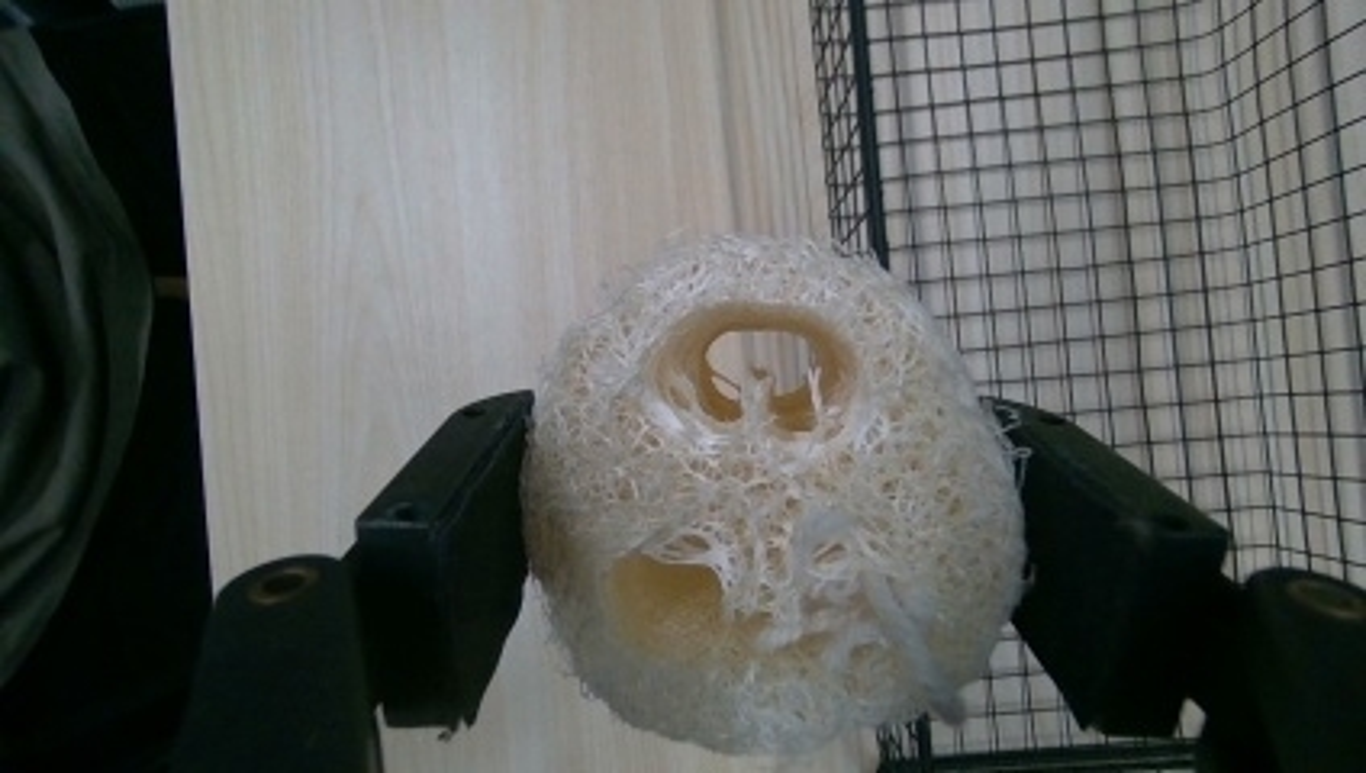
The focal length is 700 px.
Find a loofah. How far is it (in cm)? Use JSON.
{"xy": [774, 536], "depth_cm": 7.8}
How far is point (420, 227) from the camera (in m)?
0.26
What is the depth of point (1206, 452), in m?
0.25
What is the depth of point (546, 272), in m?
0.26
